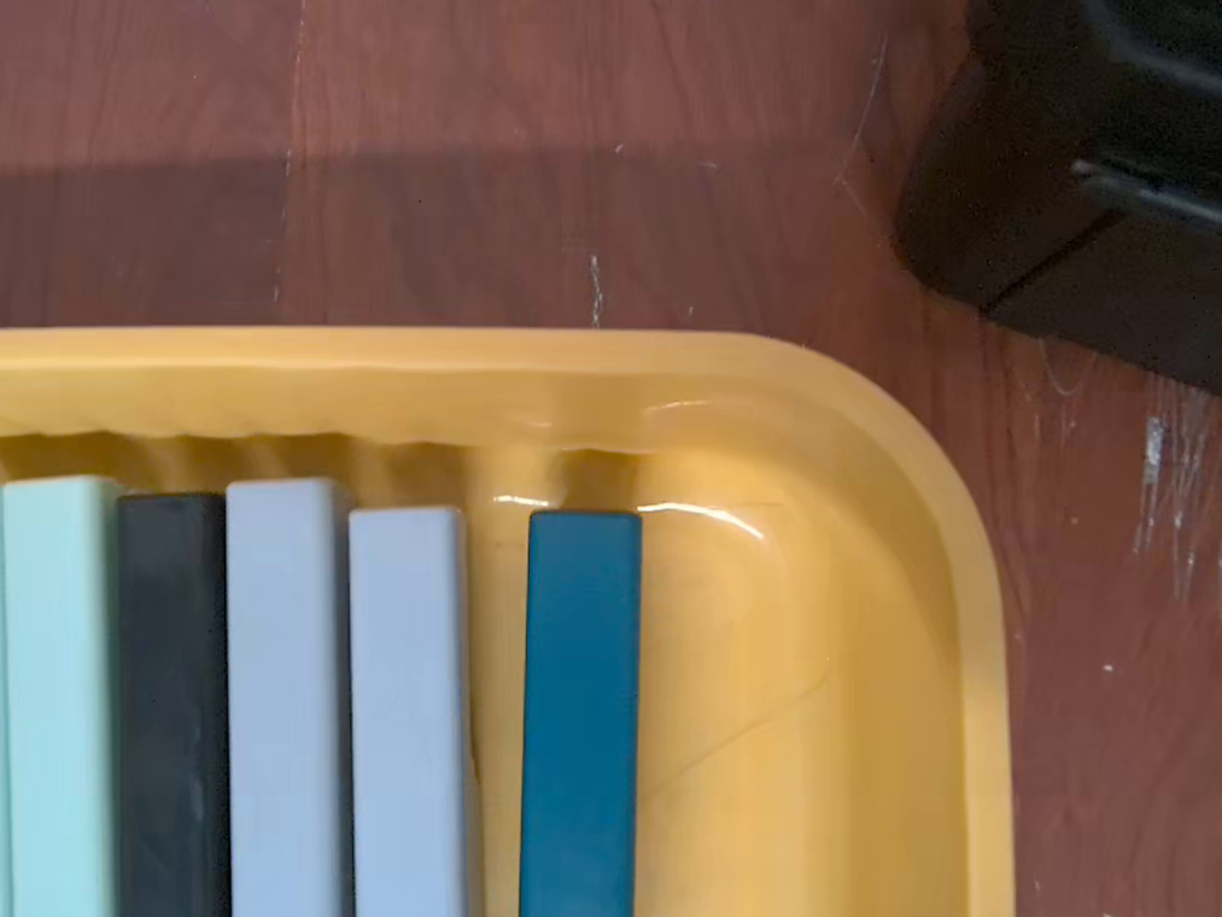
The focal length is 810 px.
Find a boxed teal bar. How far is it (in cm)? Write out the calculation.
Pixel: (580, 821)
Endpoints: (522, 826), (635, 828)
Span in pixels = √((635 - 522)² + (828 - 826)²) = 113 px
True span ≈ 2.7 cm
Distance from the camera = focal length · true span / span in pixels = 810 · 2.7 / 113 = 19.4 cm
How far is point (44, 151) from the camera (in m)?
0.252
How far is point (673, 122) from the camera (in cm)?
23.1
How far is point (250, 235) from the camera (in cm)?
24.4
